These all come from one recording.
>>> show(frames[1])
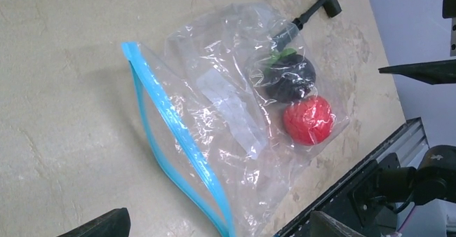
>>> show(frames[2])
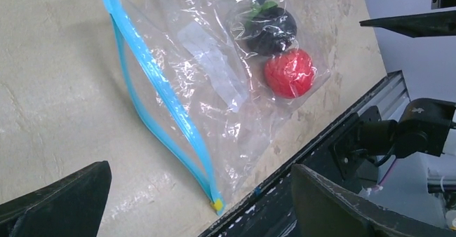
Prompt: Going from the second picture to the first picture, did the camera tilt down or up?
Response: up

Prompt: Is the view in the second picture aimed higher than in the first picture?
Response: no

